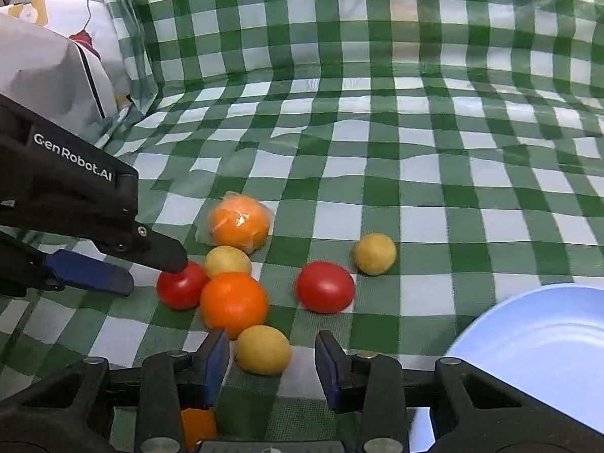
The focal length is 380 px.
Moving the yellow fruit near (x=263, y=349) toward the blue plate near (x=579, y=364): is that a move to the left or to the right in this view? right
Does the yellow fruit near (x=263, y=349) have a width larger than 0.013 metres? Yes
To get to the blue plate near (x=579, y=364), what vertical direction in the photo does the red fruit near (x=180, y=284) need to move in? down
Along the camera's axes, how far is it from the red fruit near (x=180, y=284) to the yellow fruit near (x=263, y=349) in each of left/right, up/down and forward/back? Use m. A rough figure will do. 0.05 right, then 0.03 down, then 0.03 back
